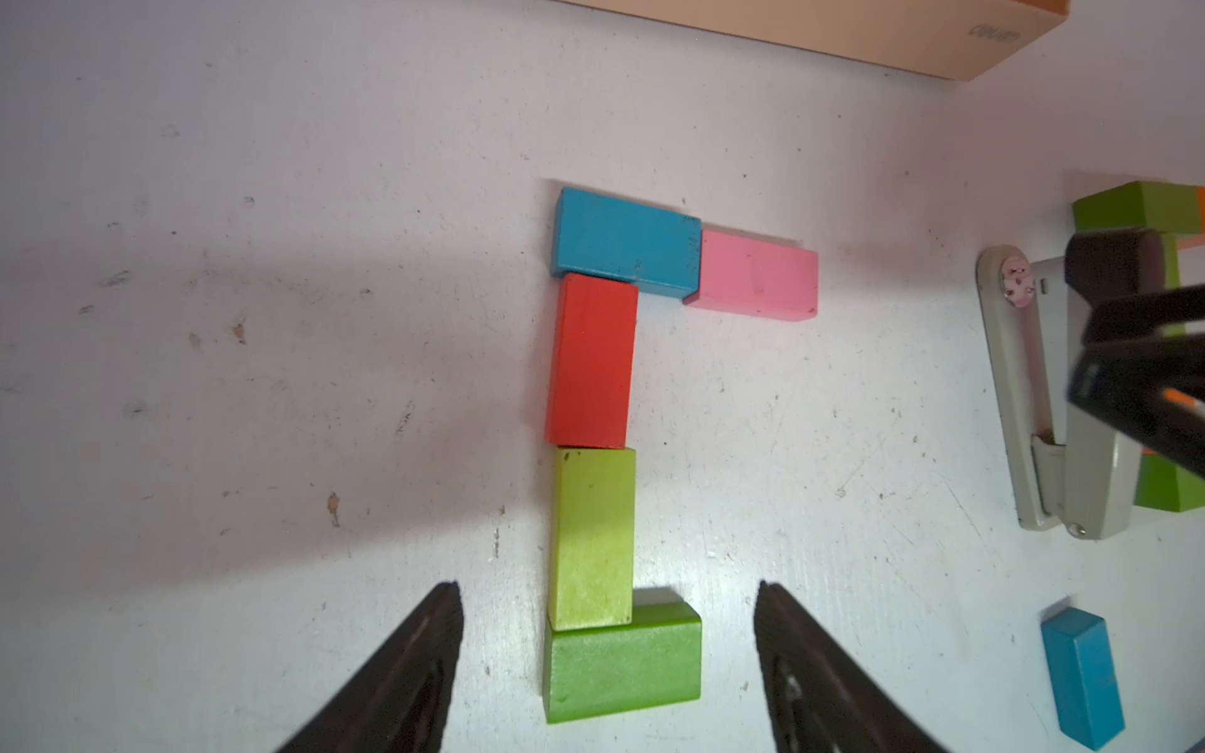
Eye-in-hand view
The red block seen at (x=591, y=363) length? 5.9 centimeters.
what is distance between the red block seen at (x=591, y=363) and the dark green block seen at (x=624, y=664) 10.4 centimeters.
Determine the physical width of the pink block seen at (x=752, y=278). 3.1 centimeters.
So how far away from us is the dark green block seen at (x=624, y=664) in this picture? 15.4 centimeters.
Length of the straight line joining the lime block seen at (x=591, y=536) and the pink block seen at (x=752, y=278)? 11.7 centimeters.
